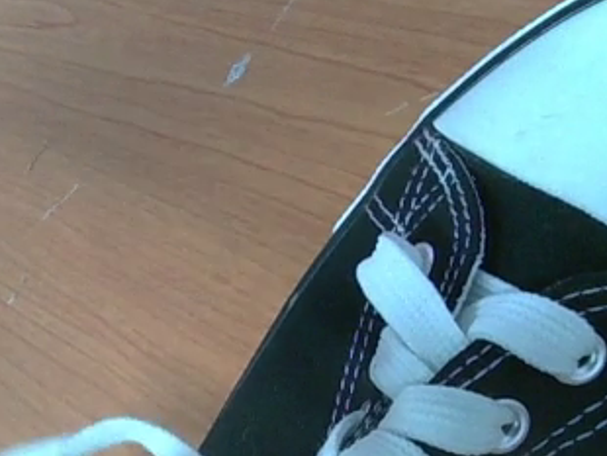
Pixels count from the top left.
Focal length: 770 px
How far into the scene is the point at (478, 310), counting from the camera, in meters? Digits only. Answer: 0.137
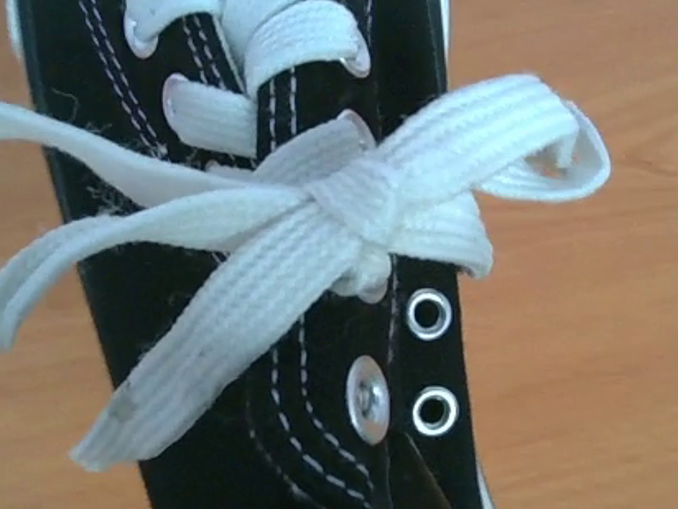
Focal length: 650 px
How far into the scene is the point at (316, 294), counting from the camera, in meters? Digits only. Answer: 0.079
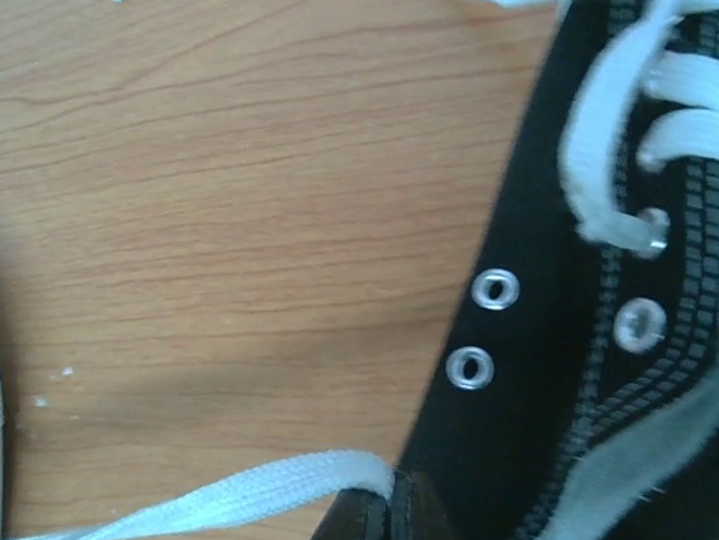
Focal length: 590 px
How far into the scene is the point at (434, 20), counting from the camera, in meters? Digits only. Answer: 0.184
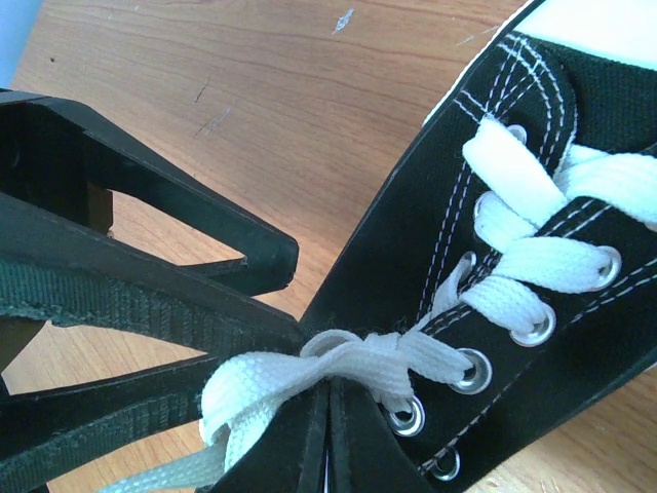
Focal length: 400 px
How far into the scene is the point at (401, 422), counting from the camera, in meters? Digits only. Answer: 0.085
